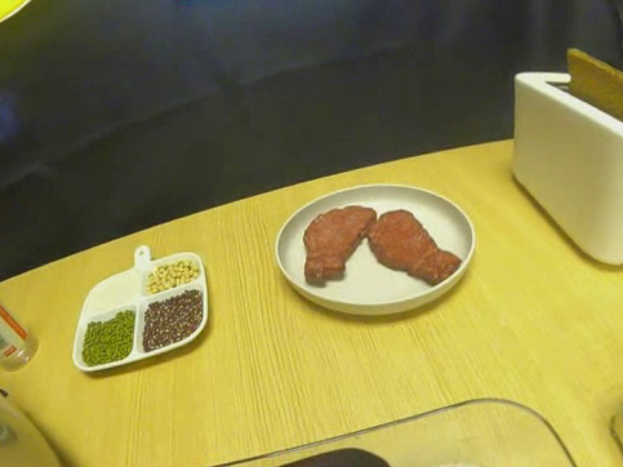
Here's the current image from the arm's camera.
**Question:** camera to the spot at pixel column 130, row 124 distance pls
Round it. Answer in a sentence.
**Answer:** The estimated depth of the spot at pixel column 130, row 124 from the camera is 54 centimetres.

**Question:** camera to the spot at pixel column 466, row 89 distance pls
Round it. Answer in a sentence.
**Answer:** The estimated depth of the spot at pixel column 466, row 89 from the camera is 65 centimetres.

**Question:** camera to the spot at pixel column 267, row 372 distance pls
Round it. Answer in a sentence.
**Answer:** The estimated depth of the spot at pixel column 267, row 372 from the camera is 33 centimetres.

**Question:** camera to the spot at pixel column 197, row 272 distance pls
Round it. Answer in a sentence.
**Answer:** The estimated depth of the spot at pixel column 197, row 272 from the camera is 45 centimetres.

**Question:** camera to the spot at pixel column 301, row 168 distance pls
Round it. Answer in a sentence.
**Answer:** The estimated depth of the spot at pixel column 301, row 168 from the camera is 65 centimetres.

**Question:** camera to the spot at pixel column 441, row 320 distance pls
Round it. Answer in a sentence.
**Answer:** The estimated depth of the spot at pixel column 441, row 320 from the camera is 34 centimetres.

